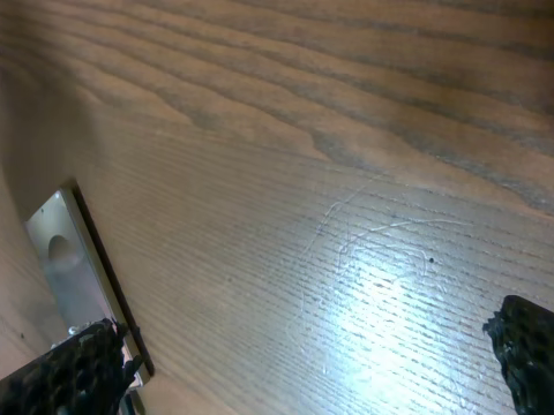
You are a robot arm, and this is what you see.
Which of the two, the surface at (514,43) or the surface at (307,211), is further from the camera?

The surface at (307,211).

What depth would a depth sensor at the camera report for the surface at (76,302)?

31.2 centimetres.

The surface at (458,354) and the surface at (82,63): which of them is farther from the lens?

The surface at (82,63).

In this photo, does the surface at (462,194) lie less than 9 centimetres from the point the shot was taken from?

Nope.

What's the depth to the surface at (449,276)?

15.9 centimetres.

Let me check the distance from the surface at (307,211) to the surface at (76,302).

22.8 centimetres.

